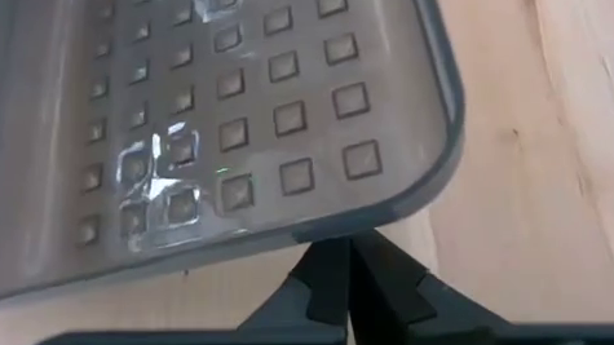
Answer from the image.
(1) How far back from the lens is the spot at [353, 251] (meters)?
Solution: Somewhere near 0.087 meters.
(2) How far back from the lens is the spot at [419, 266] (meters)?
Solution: Somewhere near 0.077 meters.
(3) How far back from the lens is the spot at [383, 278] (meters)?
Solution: Somewhere near 0.075 meters.
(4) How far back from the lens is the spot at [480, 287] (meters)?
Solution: Somewhere near 0.115 meters.
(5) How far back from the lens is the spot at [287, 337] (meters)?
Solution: Somewhere near 0.034 meters.
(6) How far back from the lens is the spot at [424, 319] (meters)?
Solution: Somewhere near 0.060 meters.
